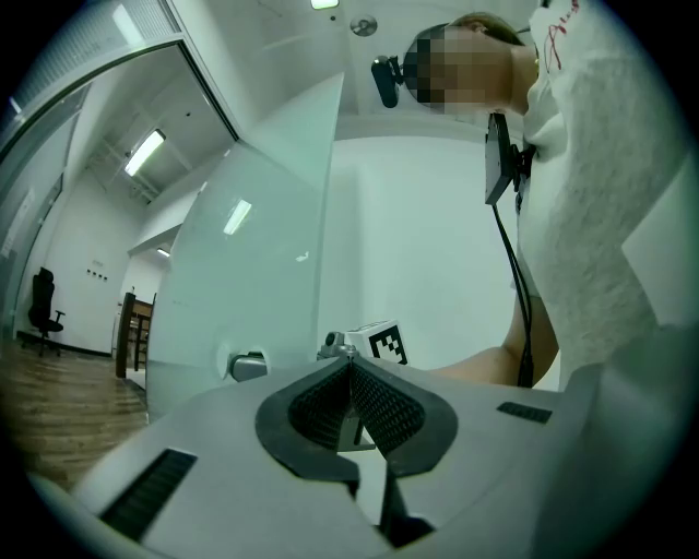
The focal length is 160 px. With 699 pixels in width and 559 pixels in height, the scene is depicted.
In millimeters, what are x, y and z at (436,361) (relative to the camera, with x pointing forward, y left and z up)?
(546, -331, -320)

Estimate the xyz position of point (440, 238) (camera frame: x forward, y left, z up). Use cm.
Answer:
(67.9, -41.2, 17.9)

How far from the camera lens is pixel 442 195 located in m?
0.746

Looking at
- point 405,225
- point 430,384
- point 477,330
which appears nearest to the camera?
point 430,384

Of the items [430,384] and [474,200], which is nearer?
[430,384]

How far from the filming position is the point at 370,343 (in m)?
0.166

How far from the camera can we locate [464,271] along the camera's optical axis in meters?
0.612

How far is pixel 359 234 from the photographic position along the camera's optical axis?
0.780 metres

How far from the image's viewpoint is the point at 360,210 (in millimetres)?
823

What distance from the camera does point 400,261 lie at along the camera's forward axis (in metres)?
0.690

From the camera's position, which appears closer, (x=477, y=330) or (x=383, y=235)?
(x=477, y=330)

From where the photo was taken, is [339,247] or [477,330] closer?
[477,330]

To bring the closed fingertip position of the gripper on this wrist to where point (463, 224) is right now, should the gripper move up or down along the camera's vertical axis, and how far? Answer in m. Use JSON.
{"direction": "up", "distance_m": 0.310}

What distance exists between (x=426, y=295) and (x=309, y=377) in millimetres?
637

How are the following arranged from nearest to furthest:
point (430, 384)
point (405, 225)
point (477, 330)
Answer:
point (430, 384)
point (477, 330)
point (405, 225)

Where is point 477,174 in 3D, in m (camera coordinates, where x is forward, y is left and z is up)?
(0.748, -0.777, 0.632)

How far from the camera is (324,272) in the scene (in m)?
0.753

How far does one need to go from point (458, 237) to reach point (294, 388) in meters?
0.825

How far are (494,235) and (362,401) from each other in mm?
911

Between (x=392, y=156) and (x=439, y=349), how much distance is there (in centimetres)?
113.8

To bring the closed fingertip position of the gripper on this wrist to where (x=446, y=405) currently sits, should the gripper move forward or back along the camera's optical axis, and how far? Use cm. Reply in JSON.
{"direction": "back", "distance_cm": 6.0}

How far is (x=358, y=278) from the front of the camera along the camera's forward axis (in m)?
0.712

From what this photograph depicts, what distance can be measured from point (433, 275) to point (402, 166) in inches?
28.15

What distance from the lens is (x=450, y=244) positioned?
661mm

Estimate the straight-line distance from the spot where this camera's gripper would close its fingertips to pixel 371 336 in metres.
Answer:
0.064

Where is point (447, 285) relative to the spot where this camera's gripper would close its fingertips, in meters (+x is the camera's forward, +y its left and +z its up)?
(0.505, -0.391, 0.023)

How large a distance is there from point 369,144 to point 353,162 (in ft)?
0.805
